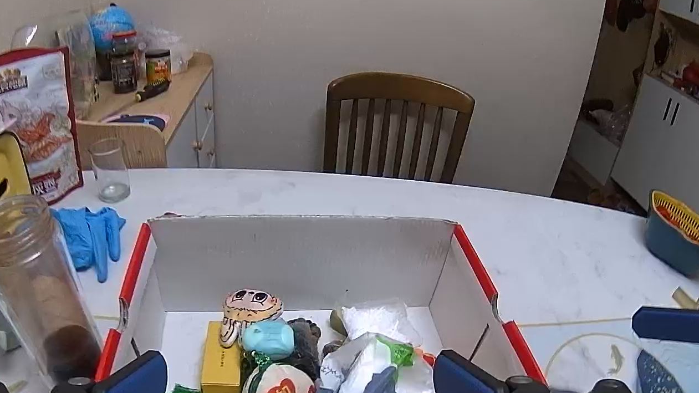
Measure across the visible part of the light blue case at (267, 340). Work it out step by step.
Actual span ≈ 4.0 cm
Endpoints: (240, 343), (293, 338)
Apparent span = √((293 - 240)² + (343 - 338)²) = 53 px
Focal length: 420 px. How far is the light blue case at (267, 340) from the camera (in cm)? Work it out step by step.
Depth = focal length · actual span / apparent span = 420 · 4.0 / 53 = 31.7 cm
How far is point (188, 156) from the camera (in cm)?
84.3
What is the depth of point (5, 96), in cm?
42.2
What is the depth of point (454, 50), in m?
1.099
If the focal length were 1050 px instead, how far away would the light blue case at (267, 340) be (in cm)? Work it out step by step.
Depth = focal length · actual span / apparent span = 1050 · 4.0 / 53 = 79.2 cm
